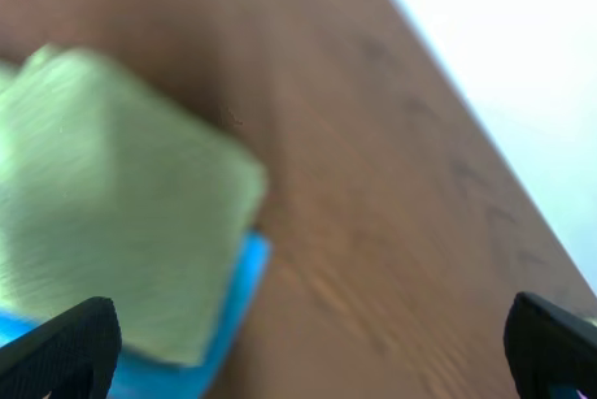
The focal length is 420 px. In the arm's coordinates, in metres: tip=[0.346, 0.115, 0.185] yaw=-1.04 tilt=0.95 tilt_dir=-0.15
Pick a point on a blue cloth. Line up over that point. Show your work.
Blue cloth: pixel (147, 378)
Spot straight below the gripper: (102, 286)
Offset right in the picture: about 0.033 m
Offset up in the picture: about -0.048 m
Picture right, in the arm's axes = (cos(yaw), sin(yaw)) = (cos(-1.04), sin(-1.04)) = (0.506, -0.862)
Picture up, in the arm's axes = (-sin(yaw), cos(yaw)) = (0.862, 0.506)
Move = offset right * picture right + offset up * picture up = 0.033 * (0.506, -0.862) + (-0.048) * (0.862, 0.506) = (-0.025, -0.053) m
Target = tip + move = (0.346, 0.115) + (-0.025, -0.053) = (0.321, 0.062) m
Length of the move = sqrt((-0.025)^2 + (-0.053)^2) = 0.059 m
Already lined up (within 0.02 m)? 0.059 >= 0.02, so no
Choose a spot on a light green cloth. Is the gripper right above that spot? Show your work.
Light green cloth: pixel (72, 195)
Spot straight below the gripper: (102, 286)
Offset right in the picture: about -0.018 m
Offset up in the picture: about 0.042 m
Picture right, in the arm's axes = (cos(yaw), sin(yaw)) = (cos(-1.04), sin(-1.04)) = (0.506, -0.862)
Picture up, in the arm's axes = (-sin(yaw), cos(yaw)) = (0.862, 0.506)
Move = offset right * picture right + offset up * picture up = -0.018 * (0.506, -0.862) + 0.042 * (0.862, 0.506) = (0.027, 0.037) m
Target = tip + move = (0.346, 0.115) + (0.027, 0.037) = (0.373, 0.152) m
Length of the move = sqrt(0.027^2 + 0.037^2) = 0.046 m
Lined up (within 0.02 m)? 0.046 >= 0.02, so no
